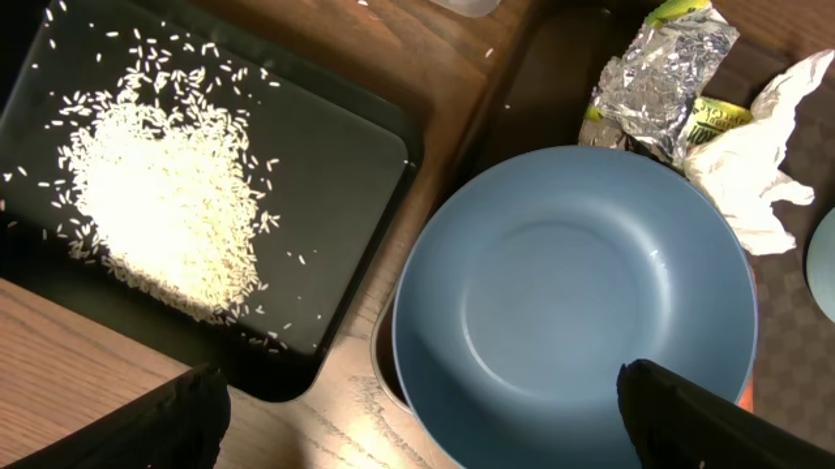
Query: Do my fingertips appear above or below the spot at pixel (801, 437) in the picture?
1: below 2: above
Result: 2: above
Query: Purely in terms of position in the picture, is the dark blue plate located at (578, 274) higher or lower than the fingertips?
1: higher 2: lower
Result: 1: higher
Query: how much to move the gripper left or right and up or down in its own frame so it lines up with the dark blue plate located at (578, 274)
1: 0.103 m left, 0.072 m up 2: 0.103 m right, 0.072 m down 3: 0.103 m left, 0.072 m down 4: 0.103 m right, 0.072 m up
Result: 2: 0.103 m right, 0.072 m down
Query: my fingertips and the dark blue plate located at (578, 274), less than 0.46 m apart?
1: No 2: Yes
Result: 2: Yes
